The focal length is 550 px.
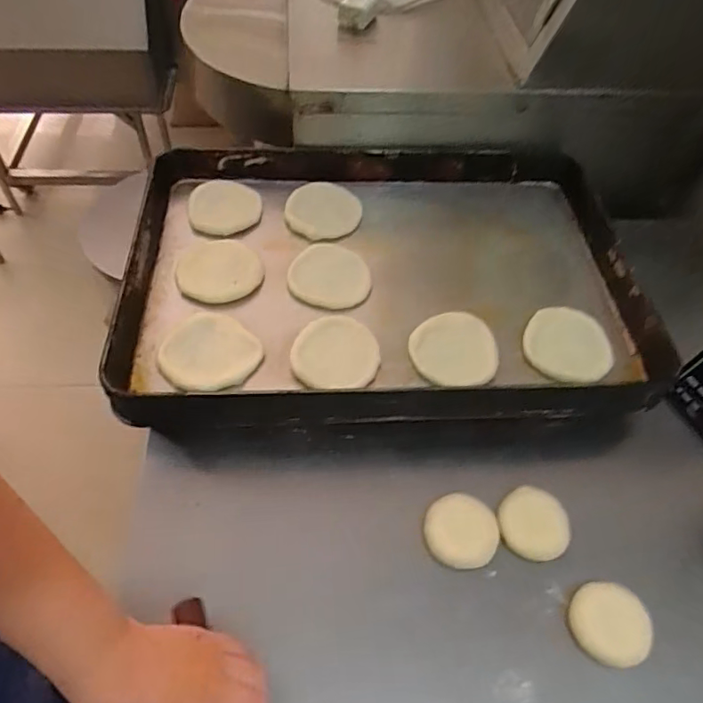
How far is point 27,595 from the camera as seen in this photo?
34.5 centimetres

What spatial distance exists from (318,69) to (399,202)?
248 mm

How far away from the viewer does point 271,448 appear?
2.022ft

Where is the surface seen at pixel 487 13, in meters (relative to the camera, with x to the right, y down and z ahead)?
(0.210, -0.524, 0.850)

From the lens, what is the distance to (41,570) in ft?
1.157

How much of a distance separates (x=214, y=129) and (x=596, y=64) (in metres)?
1.813

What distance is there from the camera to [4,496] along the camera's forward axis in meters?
0.349

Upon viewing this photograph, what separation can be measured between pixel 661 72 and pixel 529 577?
0.663 metres

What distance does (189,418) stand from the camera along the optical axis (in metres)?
0.566

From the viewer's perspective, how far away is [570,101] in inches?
29.54

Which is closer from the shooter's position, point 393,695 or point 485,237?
point 393,695

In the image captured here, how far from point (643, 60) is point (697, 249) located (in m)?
0.286

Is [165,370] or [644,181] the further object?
[644,181]

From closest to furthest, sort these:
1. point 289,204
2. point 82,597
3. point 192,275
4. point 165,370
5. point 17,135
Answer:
point 82,597 < point 165,370 < point 192,275 < point 289,204 < point 17,135

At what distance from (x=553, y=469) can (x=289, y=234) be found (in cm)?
45.9

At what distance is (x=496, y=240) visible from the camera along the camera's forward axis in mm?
771

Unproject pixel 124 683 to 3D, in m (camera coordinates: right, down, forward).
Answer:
(-0.150, 0.219, 0.362)

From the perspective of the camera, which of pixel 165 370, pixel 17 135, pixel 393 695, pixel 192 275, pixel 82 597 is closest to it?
pixel 82 597

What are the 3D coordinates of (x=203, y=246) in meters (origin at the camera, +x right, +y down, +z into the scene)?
(-0.192, -0.135, 0.710)

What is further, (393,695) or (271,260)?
(271,260)

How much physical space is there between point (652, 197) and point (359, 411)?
0.579 m

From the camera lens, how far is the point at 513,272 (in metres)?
0.695

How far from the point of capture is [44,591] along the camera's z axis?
1.154 feet
